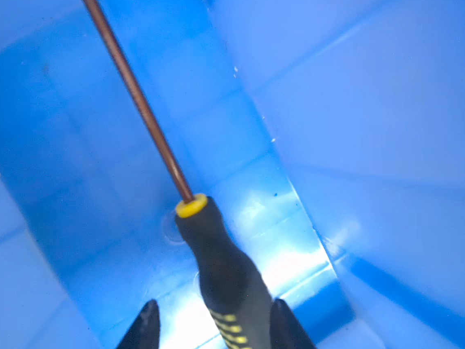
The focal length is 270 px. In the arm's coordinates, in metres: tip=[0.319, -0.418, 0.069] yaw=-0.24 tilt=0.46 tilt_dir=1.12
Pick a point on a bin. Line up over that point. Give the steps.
Bin: pixel (428, 95)
Where the gripper would land: (215, 313)
Offset right in the picture ≈ 0.043 m
Offset up in the picture ≈ 0.065 m
Picture right, in the arm's axes = (cos(yaw), sin(yaw)) = (cos(-0.24), sin(-0.24)) = (0.971, -0.238)
Picture up, in the arm's axes = (-sin(yaw), cos(yaw)) = (0.238, 0.971)
Move = offset right × picture right + offset up × picture up = 0.043 × (0.971, -0.238) + 0.065 × (0.238, 0.971) = (0.057, 0.053) m
Target = tip + move = (0.319, -0.418) + (0.057, 0.053) = (0.376, -0.365) m
Length of the move = √(0.057² + 0.053²) = 0.078 m
Lined up before the move (within 0.02 m)? 0.078 ≥ 0.02, so no
